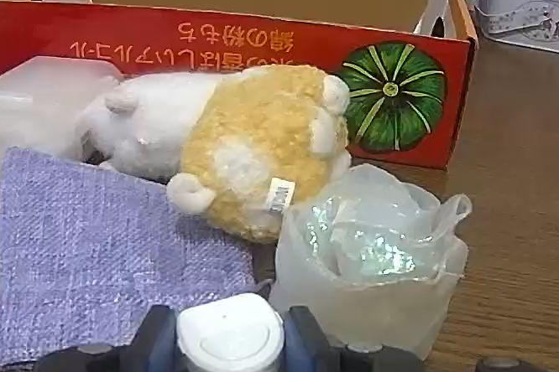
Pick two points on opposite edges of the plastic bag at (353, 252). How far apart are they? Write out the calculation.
Real size ≈ 5.3 cm
Endpoints: (282, 229), (456, 285)
Size in pixels = √((456 − 282)² + (285 − 229)²) = 183 px
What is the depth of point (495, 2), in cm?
53.6
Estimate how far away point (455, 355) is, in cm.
19.8
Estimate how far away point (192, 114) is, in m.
0.26
